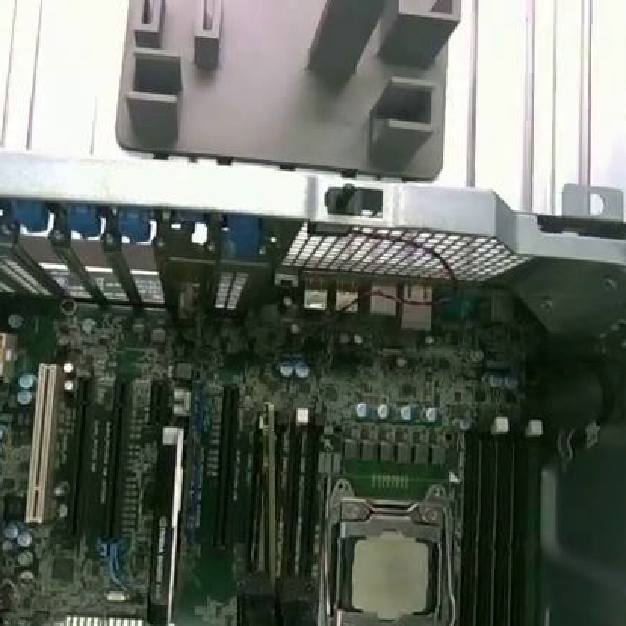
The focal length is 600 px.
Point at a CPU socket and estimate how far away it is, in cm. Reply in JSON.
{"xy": [390, 573], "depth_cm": 33.5}
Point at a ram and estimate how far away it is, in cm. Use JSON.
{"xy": [268, 499], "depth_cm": 33.4}
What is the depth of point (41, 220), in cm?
22.7
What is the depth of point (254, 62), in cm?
37.8
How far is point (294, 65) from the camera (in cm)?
37.9
